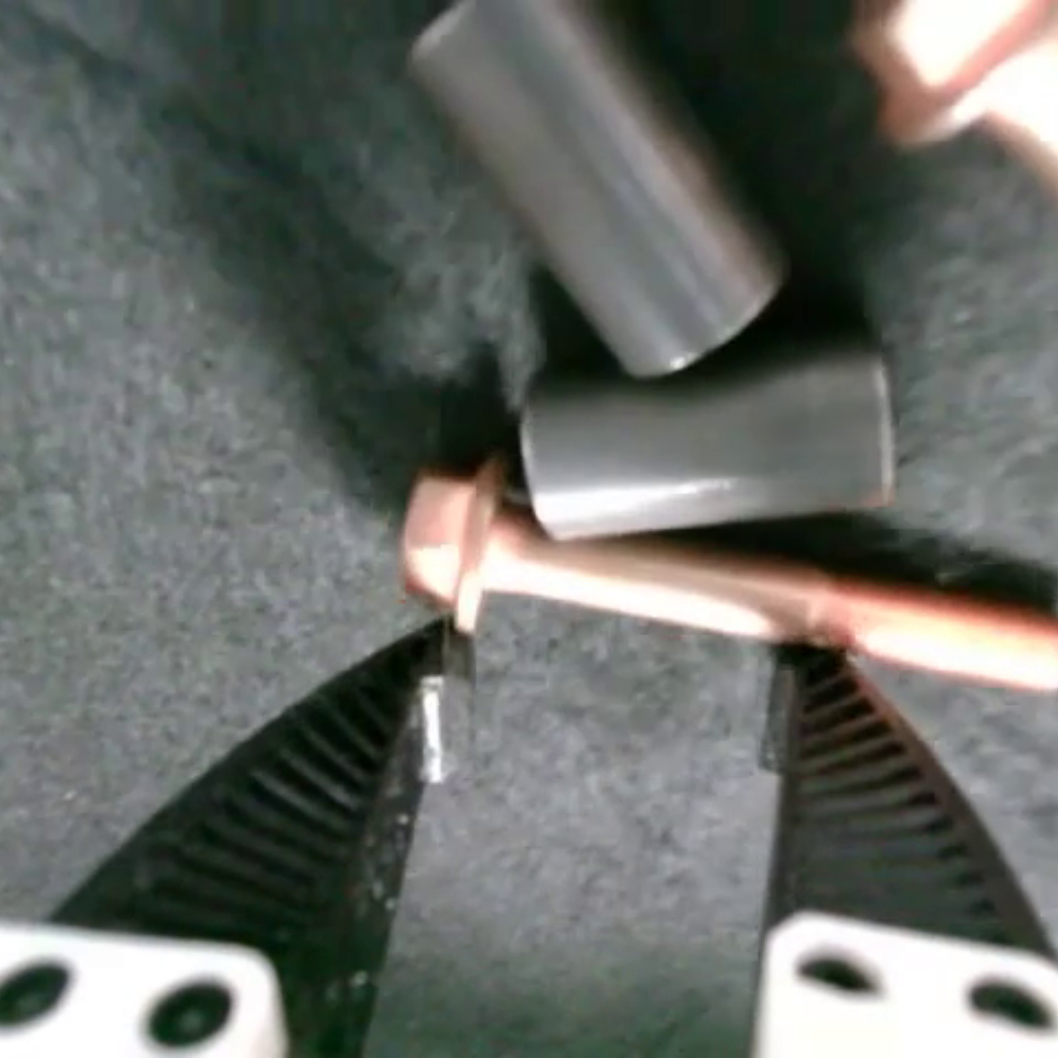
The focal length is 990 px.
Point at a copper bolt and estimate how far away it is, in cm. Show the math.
Position in the image: (724, 596)
Edge pixels: (403, 538), (1003, 602)
Size in pixels = √((1003 - 403)² + (602 - 538)²) = 603 px
True size ≈ 7.1 cm
Depth = focal length · true size / size in pixels = 990 · 7.1 / 603 = 11.7 cm
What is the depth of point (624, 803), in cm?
14.7
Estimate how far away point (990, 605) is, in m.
0.116
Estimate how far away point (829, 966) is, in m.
0.077
